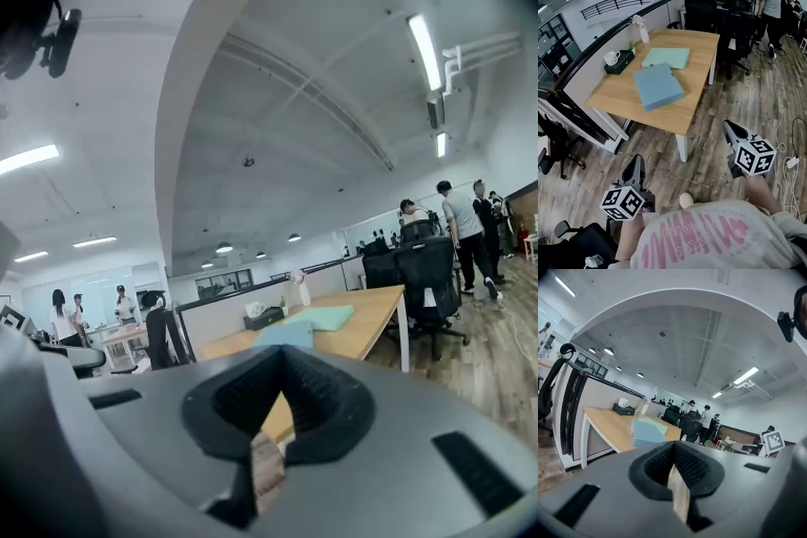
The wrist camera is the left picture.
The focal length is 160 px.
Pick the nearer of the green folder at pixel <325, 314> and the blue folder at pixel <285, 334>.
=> The blue folder.
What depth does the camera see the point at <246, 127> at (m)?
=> About 2.189 m.
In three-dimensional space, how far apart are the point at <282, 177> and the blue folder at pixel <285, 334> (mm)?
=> About 4424 mm.
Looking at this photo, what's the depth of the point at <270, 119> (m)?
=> About 2.086 m.
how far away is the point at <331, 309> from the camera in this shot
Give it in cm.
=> About 84.7 cm.
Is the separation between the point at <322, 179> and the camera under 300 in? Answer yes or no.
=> Yes.
